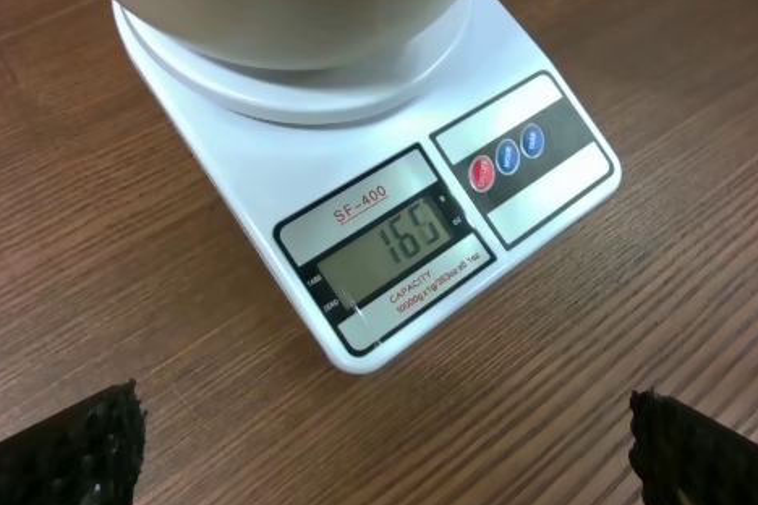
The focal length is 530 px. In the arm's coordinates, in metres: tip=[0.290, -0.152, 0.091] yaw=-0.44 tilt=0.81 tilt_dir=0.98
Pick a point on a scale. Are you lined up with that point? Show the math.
Scale: pixel (253, 167)
Going straight down, the gripper lands at: (351, 419)
Error right in the picture ≈ -0.042 m
Error up in the picture ≈ 0.086 m
Picture right, in the arm's axes = (cos(yaw), sin(yaw)) = (cos(-0.44), sin(-0.44)) = (0.905, -0.426)
Picture up, in the arm's axes = (-sin(yaw), cos(yaw)) = (0.426, 0.905)
Move = error right × picture right + error up × picture up = -0.042 × (0.905, -0.426) + 0.086 × (0.426, 0.905) = (-0.001, 0.096) m
Target = tip + move = (0.290, -0.152) + (-0.001, 0.096) = (0.289, -0.056) m
Length of the move = √((-0.001)² + 0.096²) = 0.096 m
Lined up (within 0.02 m)? 0.096 ≥ 0.02, so no
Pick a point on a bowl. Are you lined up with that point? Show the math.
Bowl: pixel (285, 21)
Going straight down, the gripper lands at: (351, 419)
Error right in the picture ≈ -0.028 m
Error up in the picture ≈ 0.097 m
Picture right, in the arm's axes = (cos(yaw), sin(yaw)) = (cos(-0.44), sin(-0.44)) = (0.905, -0.426)
Picture up, in the arm's axes = (-sin(yaw), cos(yaw)) = (0.426, 0.905)
Move = error right × picture right + error up × picture up = -0.028 × (0.905, -0.426) + 0.097 × (0.426, 0.905) = (0.016, 0.100) m
Target = tip + move = (0.290, -0.152) + (0.016, 0.100) = (0.306, -0.052) m
Length of the move = √(0.016² + 0.100²) = 0.101 m
Lined up (within 0.02 m)? 0.101 ≥ 0.02, so no
